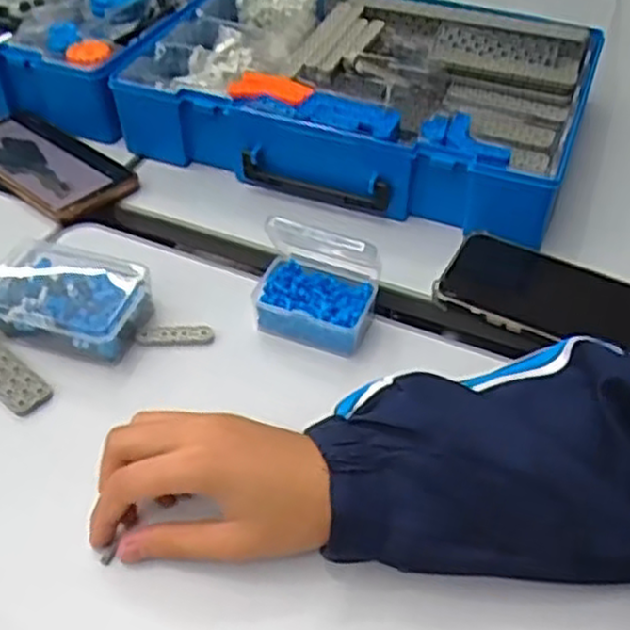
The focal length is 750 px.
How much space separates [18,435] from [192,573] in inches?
5.59

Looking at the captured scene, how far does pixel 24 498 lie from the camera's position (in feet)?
1.375

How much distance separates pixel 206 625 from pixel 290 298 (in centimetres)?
21.1

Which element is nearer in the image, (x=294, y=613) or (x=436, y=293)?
(x=294, y=613)

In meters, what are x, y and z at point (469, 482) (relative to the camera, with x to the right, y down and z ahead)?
(0.076, 0.082, 0.364)

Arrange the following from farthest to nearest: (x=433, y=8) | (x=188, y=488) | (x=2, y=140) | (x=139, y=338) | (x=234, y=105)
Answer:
(x=433, y=8) > (x=2, y=140) > (x=234, y=105) > (x=139, y=338) > (x=188, y=488)

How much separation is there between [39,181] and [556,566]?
469mm

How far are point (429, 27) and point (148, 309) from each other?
0.392 metres

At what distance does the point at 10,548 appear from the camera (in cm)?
40.0

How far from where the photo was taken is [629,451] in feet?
1.195

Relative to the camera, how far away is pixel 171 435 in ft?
1.238

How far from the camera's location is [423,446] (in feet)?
1.220

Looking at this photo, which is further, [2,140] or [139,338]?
[2,140]

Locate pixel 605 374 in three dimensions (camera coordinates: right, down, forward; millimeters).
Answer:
(151, 31, 383)

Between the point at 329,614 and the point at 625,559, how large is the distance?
0.487 ft

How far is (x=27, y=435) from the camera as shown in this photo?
0.446 m

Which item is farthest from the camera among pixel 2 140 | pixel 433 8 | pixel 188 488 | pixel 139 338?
pixel 433 8

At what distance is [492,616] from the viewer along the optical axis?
37.0 cm

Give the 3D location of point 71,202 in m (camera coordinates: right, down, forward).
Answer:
(-0.185, -0.085, 0.584)

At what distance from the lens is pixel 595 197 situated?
134.3cm

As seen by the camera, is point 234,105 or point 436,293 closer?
point 436,293

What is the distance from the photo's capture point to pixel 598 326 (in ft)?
1.783

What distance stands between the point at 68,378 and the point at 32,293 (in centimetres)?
6.3
